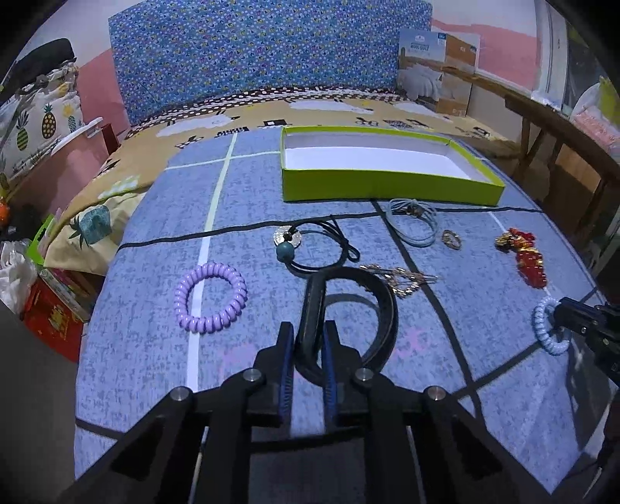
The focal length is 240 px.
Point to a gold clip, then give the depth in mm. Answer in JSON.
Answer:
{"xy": [402, 277], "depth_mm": 161}

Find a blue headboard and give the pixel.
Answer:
[270, 55]

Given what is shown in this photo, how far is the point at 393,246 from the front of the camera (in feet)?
0.601

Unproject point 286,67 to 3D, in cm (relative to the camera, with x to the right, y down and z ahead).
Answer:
(-11.1, -112.0, 99.3)

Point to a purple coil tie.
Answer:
[210,296]

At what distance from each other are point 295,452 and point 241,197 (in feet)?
0.728

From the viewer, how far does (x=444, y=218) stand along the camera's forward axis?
208 mm

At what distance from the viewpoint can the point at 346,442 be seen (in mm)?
92

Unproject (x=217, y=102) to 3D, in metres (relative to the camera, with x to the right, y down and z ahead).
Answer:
(-0.465, -0.857, 0.967)

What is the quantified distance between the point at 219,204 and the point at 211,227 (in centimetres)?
3.7

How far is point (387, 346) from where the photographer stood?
116 mm

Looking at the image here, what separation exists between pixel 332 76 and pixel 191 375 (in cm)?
155.4

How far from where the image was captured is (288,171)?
0.199 m

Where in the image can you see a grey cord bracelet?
[413, 228]

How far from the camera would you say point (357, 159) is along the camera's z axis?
0.950 feet

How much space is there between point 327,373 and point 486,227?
0.240 meters

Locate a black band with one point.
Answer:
[388,306]

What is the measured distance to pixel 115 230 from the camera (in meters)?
0.419

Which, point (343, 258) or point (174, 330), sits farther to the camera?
point (343, 258)

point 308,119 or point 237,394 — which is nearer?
point 237,394

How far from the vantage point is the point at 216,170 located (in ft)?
0.917

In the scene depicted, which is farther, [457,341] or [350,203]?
[350,203]

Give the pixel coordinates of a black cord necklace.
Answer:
(286,240)
